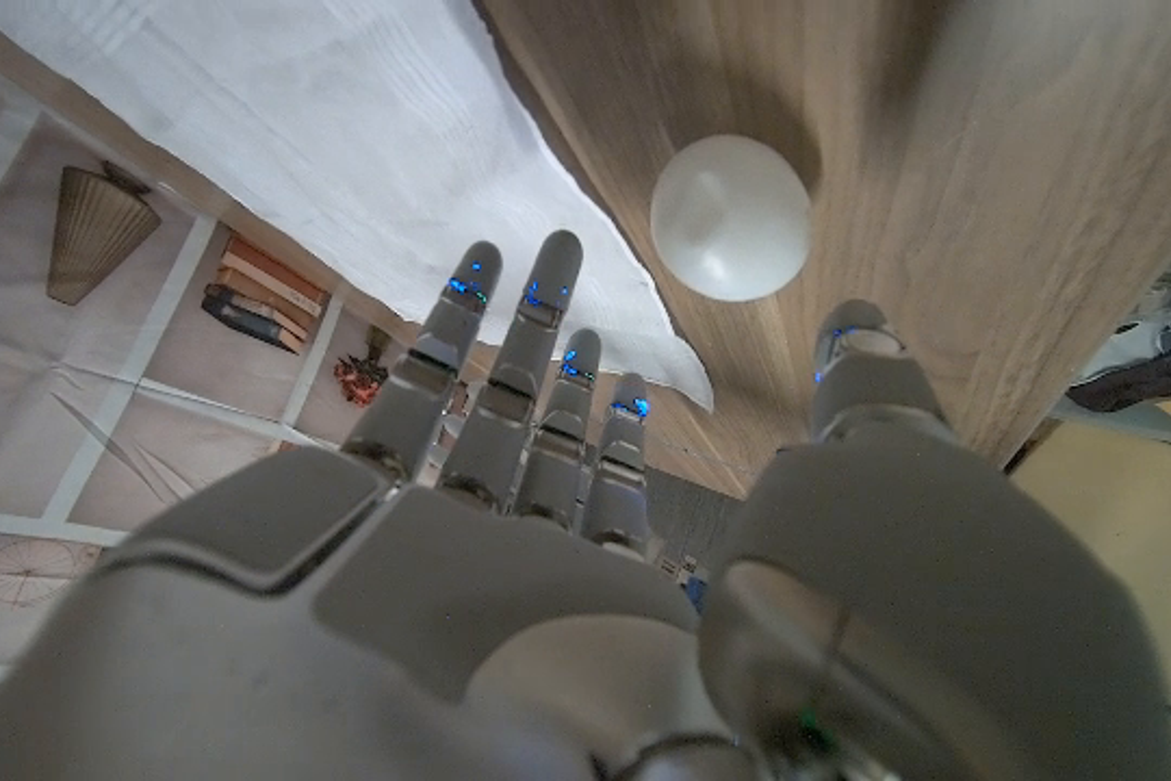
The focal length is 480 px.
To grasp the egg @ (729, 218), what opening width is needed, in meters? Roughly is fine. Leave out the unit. 0.04
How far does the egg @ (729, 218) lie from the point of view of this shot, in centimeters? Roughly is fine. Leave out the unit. 13
